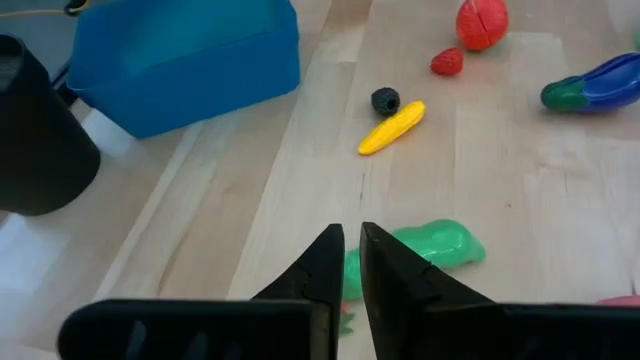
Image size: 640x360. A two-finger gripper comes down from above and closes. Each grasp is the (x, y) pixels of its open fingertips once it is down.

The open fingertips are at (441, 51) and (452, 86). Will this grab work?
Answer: Yes

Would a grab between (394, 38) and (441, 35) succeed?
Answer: No

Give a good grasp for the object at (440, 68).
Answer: [[420, 67], [472, 67]]

